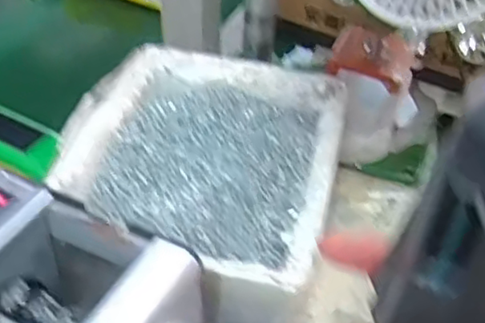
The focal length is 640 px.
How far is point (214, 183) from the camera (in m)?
0.411
